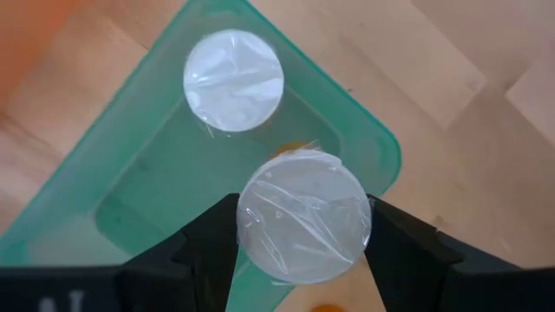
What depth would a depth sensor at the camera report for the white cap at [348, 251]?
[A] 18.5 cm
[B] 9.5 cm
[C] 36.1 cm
B
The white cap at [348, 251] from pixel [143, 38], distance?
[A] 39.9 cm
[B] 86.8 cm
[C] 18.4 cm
C
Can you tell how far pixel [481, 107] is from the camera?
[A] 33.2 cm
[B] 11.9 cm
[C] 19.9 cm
C
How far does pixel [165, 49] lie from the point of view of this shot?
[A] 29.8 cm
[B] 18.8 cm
B
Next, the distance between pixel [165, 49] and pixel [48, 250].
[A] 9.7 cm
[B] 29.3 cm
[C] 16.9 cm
C
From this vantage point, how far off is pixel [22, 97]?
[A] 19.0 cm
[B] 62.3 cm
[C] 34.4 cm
A
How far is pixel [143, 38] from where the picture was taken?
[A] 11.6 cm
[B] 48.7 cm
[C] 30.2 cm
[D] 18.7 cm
D
